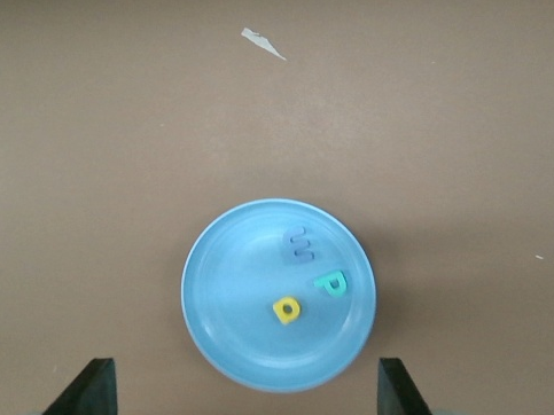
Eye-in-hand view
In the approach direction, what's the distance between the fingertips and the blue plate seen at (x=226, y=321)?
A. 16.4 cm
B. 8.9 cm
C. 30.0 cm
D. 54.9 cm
C. 30.0 cm
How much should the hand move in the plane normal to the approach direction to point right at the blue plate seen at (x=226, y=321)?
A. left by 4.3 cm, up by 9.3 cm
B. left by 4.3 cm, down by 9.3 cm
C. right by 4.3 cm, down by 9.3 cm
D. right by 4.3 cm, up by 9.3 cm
B. left by 4.3 cm, down by 9.3 cm
